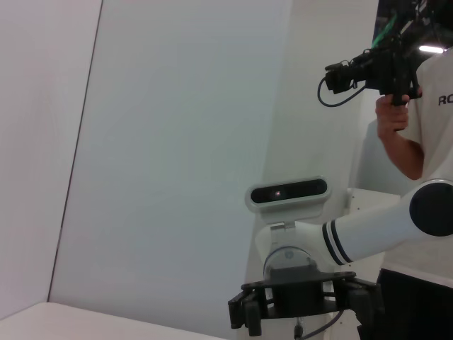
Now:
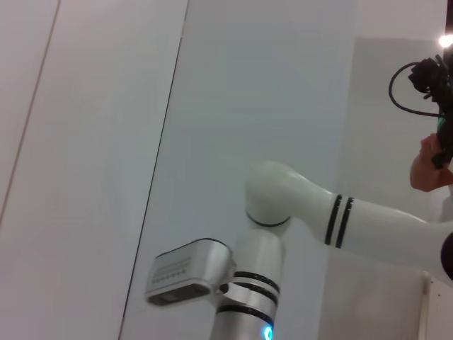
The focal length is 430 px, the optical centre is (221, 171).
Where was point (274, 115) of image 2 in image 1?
[216, 27]
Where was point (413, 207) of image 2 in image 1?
[341, 129]
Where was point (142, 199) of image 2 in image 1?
[76, 111]
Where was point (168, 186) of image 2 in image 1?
[103, 99]
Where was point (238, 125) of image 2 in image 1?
[178, 36]
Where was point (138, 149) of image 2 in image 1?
[70, 57]
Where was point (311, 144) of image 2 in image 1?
[252, 59]
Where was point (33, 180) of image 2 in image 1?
out of view
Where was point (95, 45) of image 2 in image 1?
out of view
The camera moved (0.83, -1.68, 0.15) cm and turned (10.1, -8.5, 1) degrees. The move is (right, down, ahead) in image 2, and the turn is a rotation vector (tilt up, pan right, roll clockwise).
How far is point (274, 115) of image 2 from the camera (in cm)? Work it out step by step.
Same point in image 1: (216, 27)
Lens distortion: small
Without the rotation = (216, 27) rotated by (-10.1, 8.5, -1) degrees = (277, 106)
Disparity in y = 106 − 115 = -9 px, too small to triangulate
Depth by eye ≈ 91.6 cm
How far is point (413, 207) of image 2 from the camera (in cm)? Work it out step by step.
Same point in image 1: (341, 129)
Lens distortion: small
Without the rotation = (341, 129) rotated by (-10.1, 8.5, -1) degrees = (413, 202)
Disparity in y = 202 − 207 = -5 px, too small to triangulate
Depth by eye ≈ 166.4 cm
